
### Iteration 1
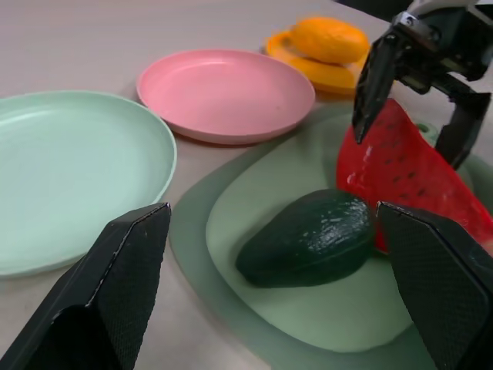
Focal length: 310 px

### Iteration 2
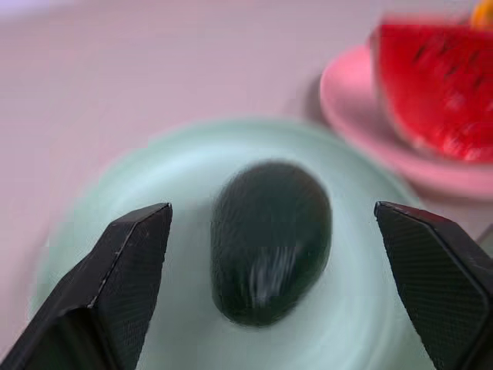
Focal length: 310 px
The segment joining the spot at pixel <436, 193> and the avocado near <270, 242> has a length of 13.0 cm.
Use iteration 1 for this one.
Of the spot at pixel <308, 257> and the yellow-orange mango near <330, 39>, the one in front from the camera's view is the spot at pixel <308, 257>.
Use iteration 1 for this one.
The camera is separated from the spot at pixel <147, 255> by 7.9 cm.
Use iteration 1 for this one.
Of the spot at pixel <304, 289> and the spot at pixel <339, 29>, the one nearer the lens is the spot at pixel <304, 289>.
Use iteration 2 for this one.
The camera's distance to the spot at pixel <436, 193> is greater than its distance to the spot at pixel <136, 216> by 10.5 cm.
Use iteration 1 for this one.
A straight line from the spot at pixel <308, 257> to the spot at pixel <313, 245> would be 0.7 cm long.
